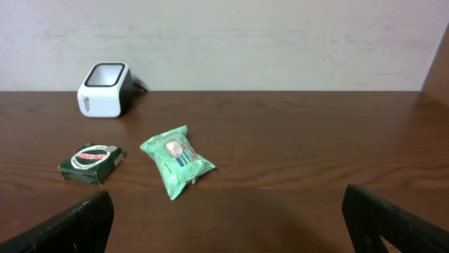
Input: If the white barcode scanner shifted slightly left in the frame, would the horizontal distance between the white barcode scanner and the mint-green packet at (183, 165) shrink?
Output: no
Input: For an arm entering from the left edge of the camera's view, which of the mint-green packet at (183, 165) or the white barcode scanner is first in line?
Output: the white barcode scanner
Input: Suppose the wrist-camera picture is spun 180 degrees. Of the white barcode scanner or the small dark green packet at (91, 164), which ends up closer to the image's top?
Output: the small dark green packet
